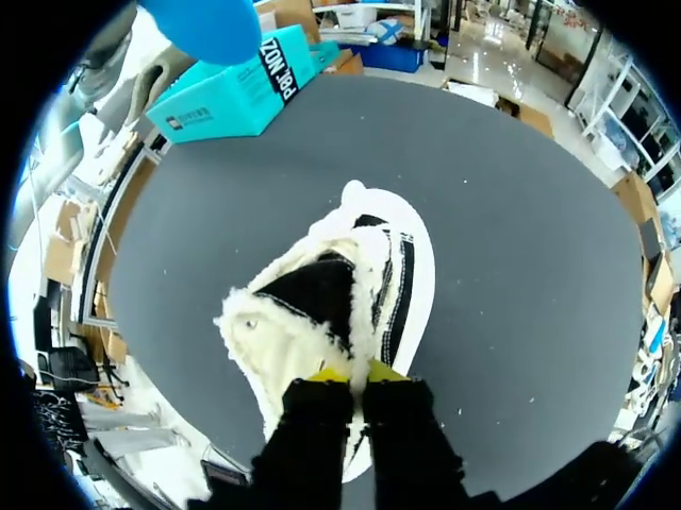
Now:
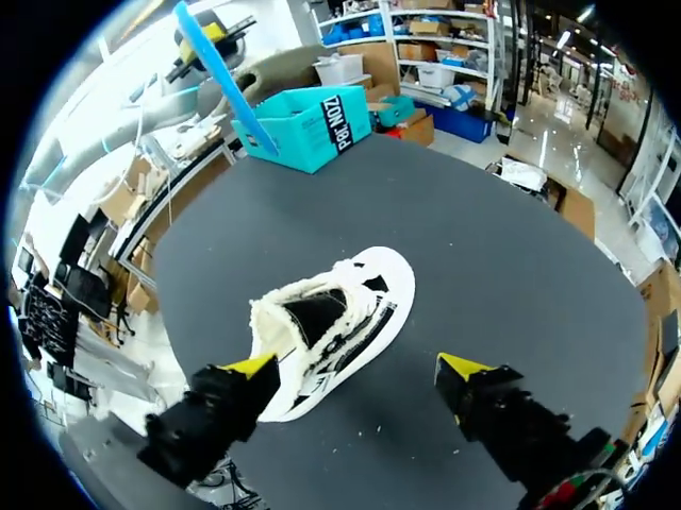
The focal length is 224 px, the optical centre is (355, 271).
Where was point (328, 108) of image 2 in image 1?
[265, 53]
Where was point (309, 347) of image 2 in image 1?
moved
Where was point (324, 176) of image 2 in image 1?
[273, 133]
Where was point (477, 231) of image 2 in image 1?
[483, 159]
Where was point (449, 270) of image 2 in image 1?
[473, 209]
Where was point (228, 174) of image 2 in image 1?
[157, 173]
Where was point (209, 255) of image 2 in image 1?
[167, 277]
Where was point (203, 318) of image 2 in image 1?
[194, 359]
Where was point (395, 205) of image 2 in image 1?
[382, 144]
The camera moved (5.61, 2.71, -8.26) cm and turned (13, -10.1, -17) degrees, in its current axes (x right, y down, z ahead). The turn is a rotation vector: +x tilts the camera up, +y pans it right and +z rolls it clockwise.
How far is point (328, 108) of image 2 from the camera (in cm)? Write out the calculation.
Same point in image 1: (265, 53)
Lens distortion: too large to triangulate
Depth by eye ≈ 37.4 cm
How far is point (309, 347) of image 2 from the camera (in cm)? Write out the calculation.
Same point in image 1: it moved, so can't triangulate
Depth by eye ≈ 16.3 cm
